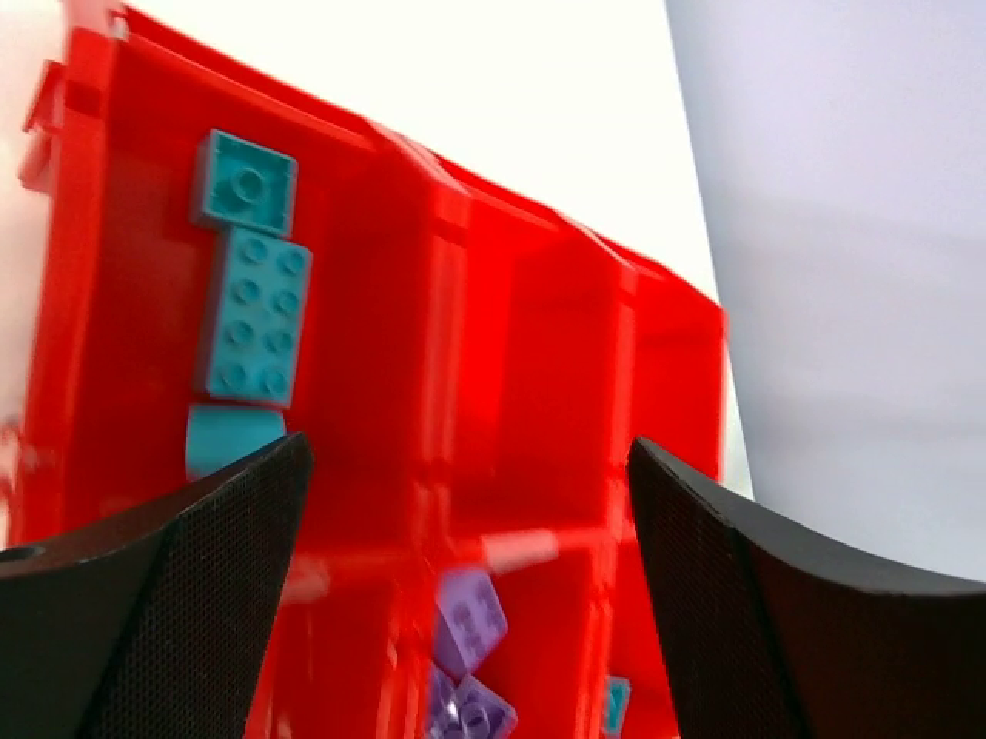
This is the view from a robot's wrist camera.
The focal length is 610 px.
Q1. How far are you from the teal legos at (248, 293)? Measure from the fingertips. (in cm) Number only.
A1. 12.3

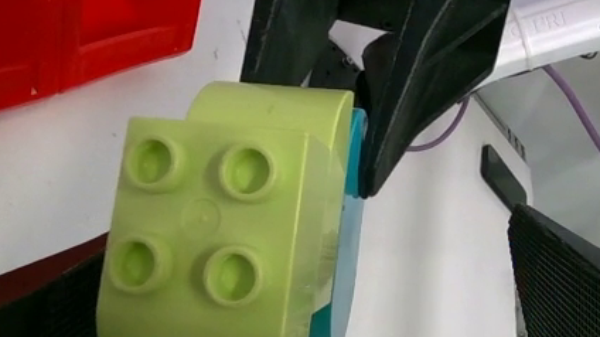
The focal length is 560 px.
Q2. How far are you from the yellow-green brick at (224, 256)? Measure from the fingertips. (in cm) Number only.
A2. 7.3

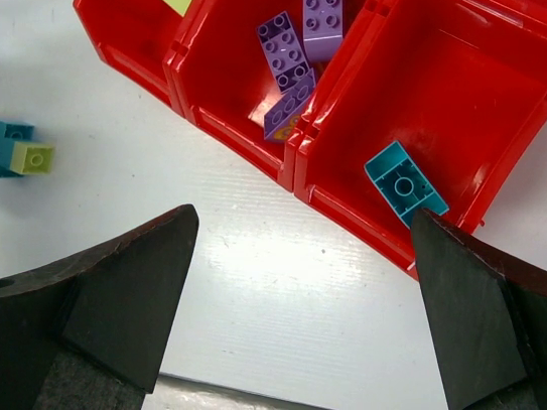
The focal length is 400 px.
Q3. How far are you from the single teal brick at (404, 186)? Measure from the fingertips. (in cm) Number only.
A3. 15.6

